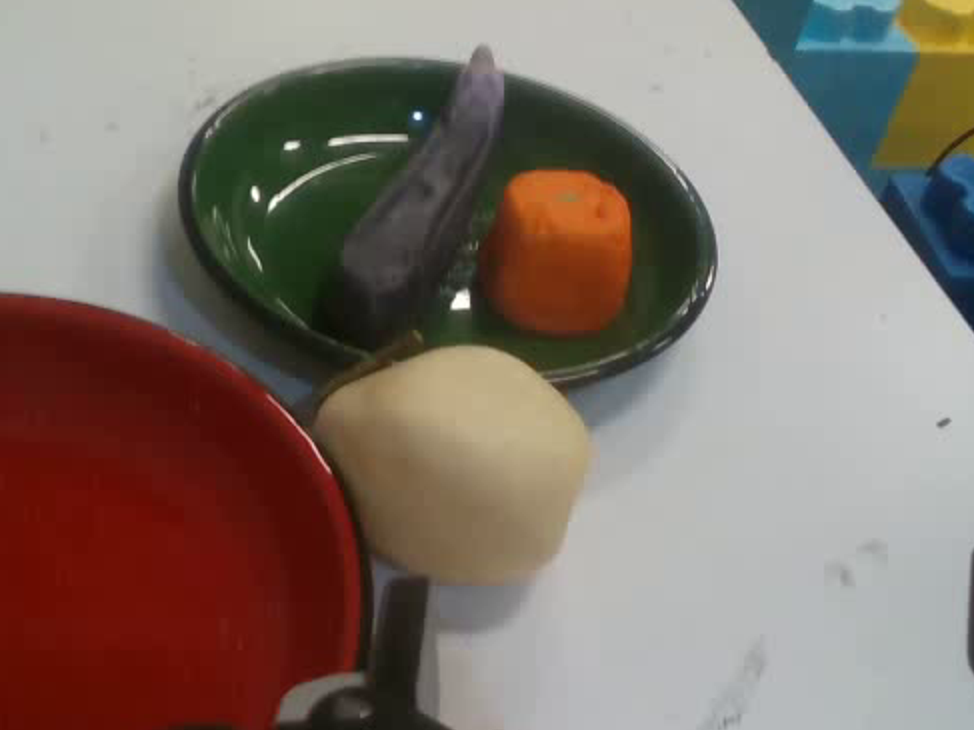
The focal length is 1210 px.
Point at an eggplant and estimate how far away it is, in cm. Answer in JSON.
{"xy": [399, 253], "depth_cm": 46.2}
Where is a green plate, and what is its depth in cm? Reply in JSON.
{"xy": [297, 155], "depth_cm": 55.0}
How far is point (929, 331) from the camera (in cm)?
55.0
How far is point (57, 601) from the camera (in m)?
0.371
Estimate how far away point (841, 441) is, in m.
0.487
